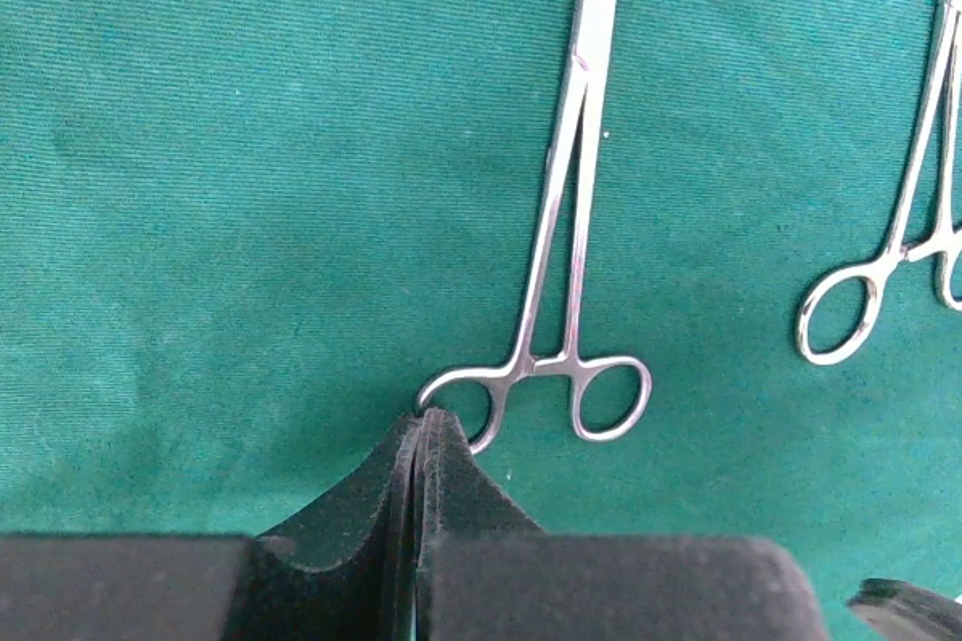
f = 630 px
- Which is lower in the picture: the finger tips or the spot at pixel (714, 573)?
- The spot at pixel (714, 573) is lower in the picture.
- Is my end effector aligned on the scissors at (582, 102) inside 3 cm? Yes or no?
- No
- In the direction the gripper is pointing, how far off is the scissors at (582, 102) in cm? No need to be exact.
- 3 cm or so.
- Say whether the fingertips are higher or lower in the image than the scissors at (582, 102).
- The fingertips are lower in the image.
